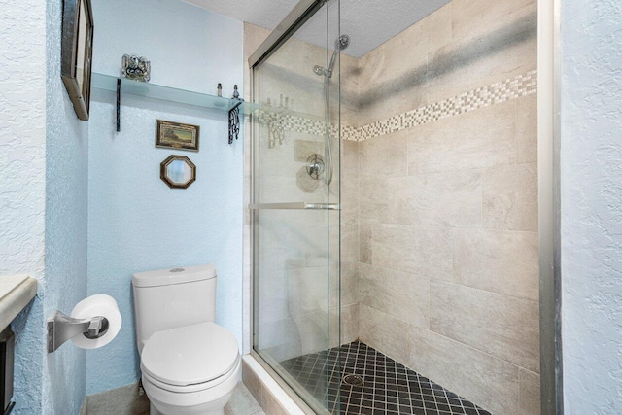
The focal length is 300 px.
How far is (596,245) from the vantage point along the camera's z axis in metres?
0.57

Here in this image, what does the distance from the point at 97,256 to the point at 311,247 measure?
3.76 feet

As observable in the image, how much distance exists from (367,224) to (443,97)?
107cm

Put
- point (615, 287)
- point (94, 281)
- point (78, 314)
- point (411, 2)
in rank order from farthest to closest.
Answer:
point (411, 2), point (94, 281), point (78, 314), point (615, 287)

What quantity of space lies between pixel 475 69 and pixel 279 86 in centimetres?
113

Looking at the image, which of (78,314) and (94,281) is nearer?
(78,314)

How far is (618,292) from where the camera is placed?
0.54 meters

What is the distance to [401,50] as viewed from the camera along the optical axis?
2.18m

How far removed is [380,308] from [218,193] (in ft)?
4.83

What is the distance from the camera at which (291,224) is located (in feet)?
5.36

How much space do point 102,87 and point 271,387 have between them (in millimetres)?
1829

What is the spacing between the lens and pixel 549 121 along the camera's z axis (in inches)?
25.3

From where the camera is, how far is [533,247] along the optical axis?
4.78 ft

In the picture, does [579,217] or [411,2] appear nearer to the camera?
[579,217]

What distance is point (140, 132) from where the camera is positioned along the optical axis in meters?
1.71

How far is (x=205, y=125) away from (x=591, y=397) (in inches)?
78.4

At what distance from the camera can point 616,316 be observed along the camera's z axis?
0.55 metres

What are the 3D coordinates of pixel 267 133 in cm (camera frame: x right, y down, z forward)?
(-27, -46, 185)

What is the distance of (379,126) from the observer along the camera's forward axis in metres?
2.36

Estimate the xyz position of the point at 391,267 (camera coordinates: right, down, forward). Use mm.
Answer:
(594, 446, 2223)

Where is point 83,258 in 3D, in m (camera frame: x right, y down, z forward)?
(-1.06, 0.23, 1.39)

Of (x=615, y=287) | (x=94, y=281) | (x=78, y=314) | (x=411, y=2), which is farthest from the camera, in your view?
(x=411, y=2)

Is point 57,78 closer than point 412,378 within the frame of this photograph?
Yes
